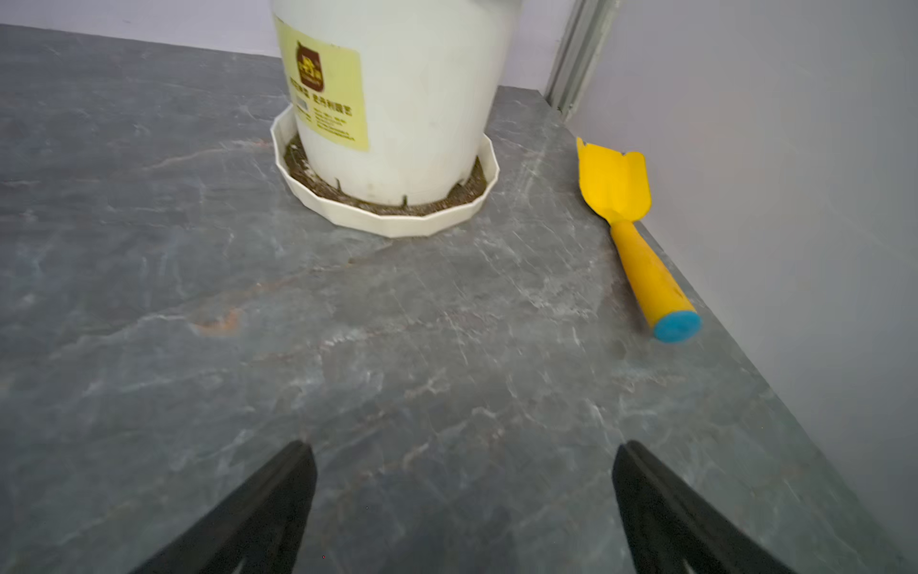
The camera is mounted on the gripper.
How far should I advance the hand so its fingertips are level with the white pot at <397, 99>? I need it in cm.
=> 12.8 cm
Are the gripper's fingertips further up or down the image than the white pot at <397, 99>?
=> down
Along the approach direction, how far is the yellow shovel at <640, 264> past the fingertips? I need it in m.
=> 0.132 m
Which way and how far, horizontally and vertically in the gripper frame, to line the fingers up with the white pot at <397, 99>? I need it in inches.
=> 1.4 in to the left, 3.6 in up
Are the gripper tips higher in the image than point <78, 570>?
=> yes
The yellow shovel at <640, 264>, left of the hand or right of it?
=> right
